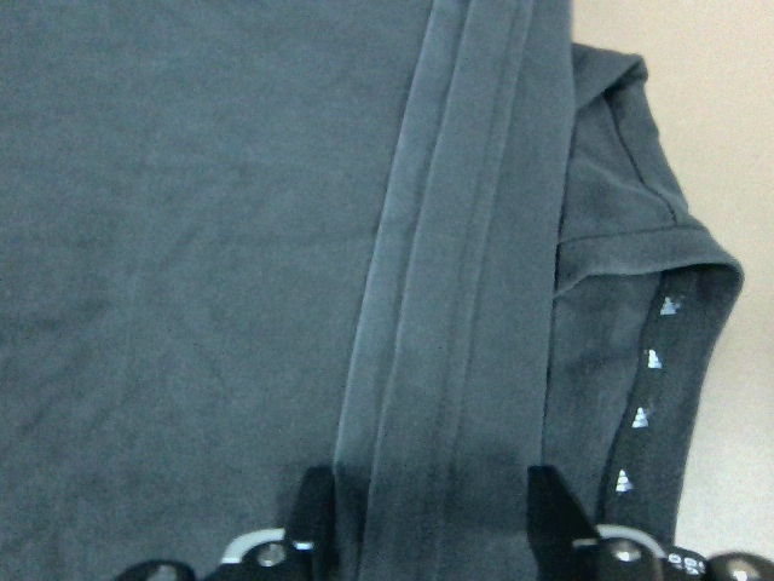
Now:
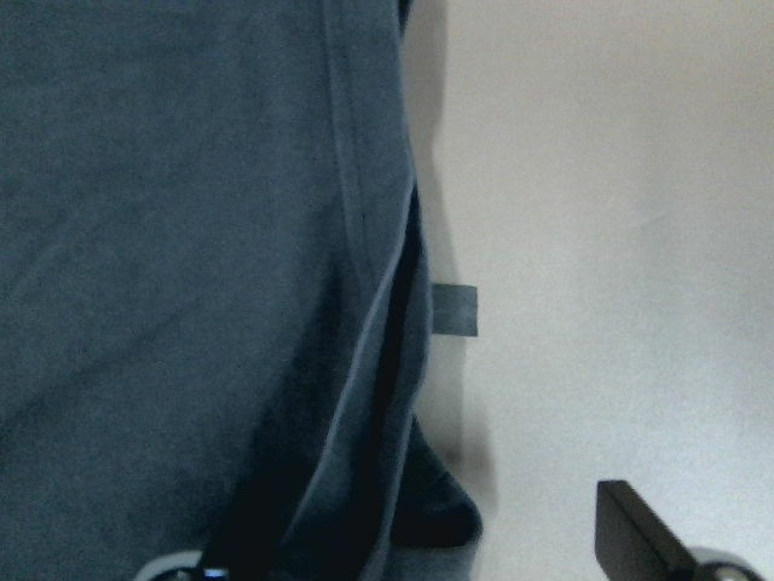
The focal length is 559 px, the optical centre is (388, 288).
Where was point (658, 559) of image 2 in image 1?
on the gripper
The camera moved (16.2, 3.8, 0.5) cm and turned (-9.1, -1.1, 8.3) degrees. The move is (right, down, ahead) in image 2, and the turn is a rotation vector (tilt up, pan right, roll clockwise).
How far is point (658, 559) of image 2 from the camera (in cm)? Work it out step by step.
Match in image 1: it moves with the camera, so can't triangulate
Estimated depth ≈ 11.1 cm
